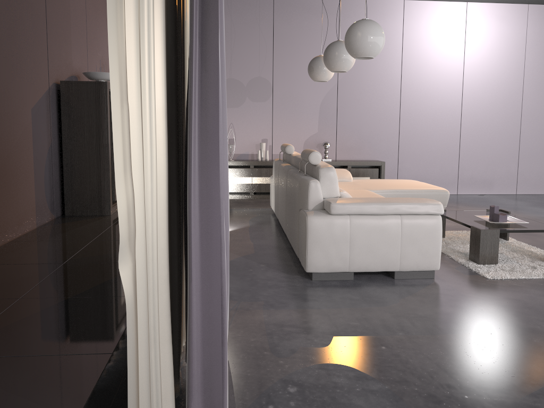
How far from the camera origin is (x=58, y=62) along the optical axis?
12.3ft

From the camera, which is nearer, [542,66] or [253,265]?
[253,265]

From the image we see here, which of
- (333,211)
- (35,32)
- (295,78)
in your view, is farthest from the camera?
(295,78)

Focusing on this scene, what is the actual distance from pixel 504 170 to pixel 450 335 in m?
6.09

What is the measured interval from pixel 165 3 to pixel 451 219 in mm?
3238

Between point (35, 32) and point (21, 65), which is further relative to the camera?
point (35, 32)

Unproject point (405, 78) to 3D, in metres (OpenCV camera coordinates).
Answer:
(2.08, -1.59, 7.31)

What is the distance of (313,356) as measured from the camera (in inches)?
82.8

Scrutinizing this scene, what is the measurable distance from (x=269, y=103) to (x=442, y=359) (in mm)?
5515

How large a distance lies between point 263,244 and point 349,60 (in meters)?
1.85

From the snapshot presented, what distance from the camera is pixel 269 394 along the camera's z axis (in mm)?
1791

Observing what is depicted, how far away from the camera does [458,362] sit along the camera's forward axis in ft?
6.76

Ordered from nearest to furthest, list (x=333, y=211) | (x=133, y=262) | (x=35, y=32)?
(x=133, y=262) < (x=333, y=211) < (x=35, y=32)

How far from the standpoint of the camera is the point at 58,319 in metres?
1.74

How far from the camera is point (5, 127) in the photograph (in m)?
2.88

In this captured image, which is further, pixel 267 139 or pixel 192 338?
pixel 267 139

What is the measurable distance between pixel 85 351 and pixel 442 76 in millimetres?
7056

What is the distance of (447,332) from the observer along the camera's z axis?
93.2 inches

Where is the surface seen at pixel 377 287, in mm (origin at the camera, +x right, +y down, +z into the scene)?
(683, 690, 3034)

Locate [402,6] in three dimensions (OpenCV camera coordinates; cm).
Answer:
(199, -266, 719)

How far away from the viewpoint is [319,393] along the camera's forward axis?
1.80m

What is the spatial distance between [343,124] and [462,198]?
2135 mm

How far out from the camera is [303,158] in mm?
3652
